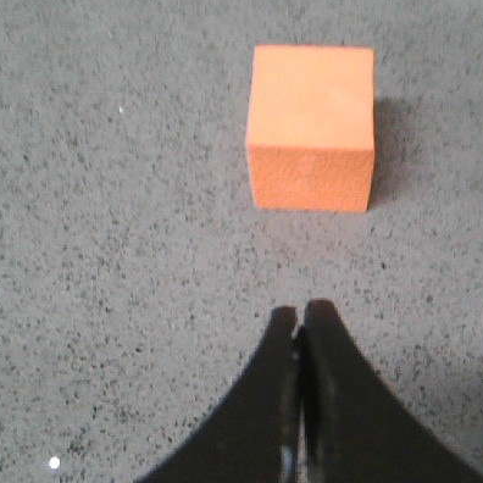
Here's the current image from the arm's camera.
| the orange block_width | 56 mm. |
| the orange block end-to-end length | 82 mm. |
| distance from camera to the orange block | 270 mm. |
